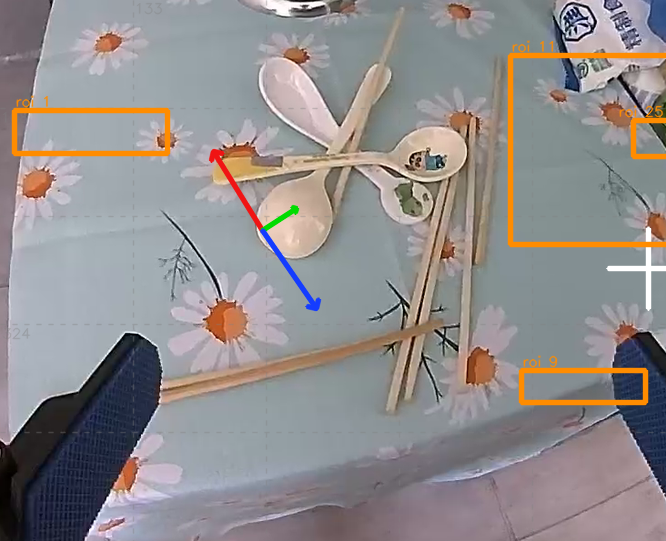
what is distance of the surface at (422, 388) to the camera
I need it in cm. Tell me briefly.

Approximately 28.8 cm.

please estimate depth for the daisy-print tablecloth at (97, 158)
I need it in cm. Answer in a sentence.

I'd say 33.8 cm.

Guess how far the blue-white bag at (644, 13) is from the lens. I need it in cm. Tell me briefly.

Approximately 37.0 cm.

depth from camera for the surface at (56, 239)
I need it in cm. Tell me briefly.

30.9 cm from the camera.

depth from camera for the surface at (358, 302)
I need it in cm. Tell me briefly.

Roughly 30.8 cm from the viewpoint.

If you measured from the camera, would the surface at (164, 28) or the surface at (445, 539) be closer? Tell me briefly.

Should be the surface at (164, 28).

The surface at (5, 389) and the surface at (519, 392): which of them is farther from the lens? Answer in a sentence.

I'd go with the surface at (5, 389).

